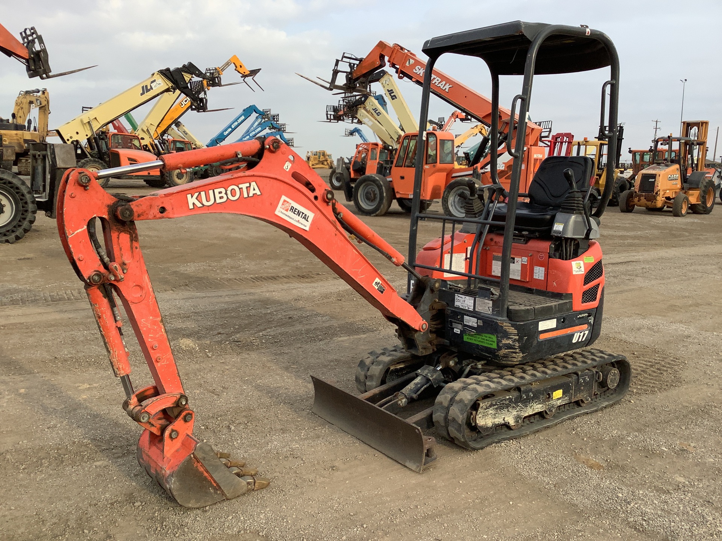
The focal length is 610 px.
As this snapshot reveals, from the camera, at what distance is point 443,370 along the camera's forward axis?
16.5 ft

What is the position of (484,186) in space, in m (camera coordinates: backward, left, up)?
(-4.93, -1.00, 0.68)

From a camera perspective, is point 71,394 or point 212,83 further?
point 212,83

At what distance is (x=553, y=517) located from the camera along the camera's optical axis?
348 cm

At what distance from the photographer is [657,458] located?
4230mm

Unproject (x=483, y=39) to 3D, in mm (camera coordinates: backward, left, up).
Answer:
(-4250, -860, 1621)

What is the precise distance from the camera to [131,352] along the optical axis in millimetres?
6094

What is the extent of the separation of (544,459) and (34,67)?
16.5m

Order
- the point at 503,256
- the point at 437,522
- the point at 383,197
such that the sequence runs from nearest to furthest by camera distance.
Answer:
the point at 437,522
the point at 503,256
the point at 383,197

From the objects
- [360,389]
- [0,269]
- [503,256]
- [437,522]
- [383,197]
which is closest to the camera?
[437,522]

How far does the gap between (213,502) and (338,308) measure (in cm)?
470

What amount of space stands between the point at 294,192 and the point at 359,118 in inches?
868

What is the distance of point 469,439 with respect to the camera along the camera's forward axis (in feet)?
14.0

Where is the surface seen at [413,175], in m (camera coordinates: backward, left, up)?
(-17.81, -1.53, 2.79)

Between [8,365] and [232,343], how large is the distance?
2.09 meters

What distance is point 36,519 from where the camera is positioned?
10.9 feet

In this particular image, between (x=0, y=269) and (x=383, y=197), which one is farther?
(x=383, y=197)

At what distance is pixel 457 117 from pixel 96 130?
13962 mm

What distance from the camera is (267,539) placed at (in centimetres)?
322

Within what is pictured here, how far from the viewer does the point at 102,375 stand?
5.51m

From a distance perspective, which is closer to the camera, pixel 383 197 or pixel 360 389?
pixel 360 389

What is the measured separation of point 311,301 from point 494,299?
14.0 ft

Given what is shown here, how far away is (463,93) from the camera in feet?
53.5
